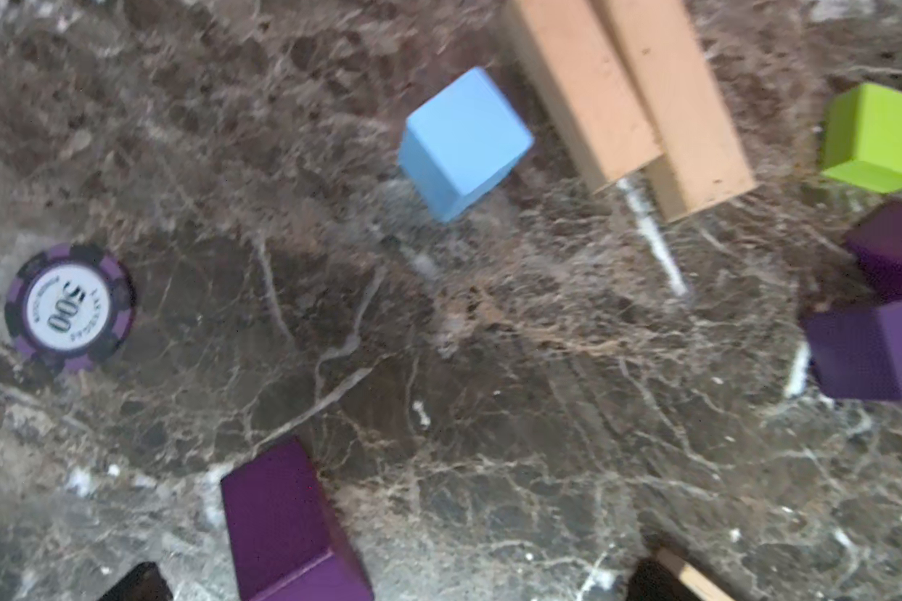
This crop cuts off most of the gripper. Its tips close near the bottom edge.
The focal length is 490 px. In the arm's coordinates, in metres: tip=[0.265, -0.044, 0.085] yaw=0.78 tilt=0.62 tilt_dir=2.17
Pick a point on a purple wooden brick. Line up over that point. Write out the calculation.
Purple wooden brick: pixel (300, 578)
Spot straight below the gripper: (367, 500)
Gap right in the image: about -0.020 m
Gap up in the image: about -0.014 m
Image right, in the arm's axes = (cos(yaw), sin(yaw)) = (cos(0.78), sin(0.78)) = (0.711, 0.703)
Image up, in the arm's axes = (-sin(yaw), cos(yaw)) = (-0.703, 0.711)
Move = gap right * image right + gap up * image up = -0.020 * (0.711, 0.703) + (-0.014) * (-0.703, 0.711) = (-0.004, -0.024) m
Target = tip + move = (0.265, -0.044) + (-0.004, -0.024) = (0.261, -0.068) m
Length of the move = sqrt((-0.004)^2 + (-0.024)^2) = 0.024 m
Lined up before moving (within 0.02 m)? 0.024 >= 0.02, so no
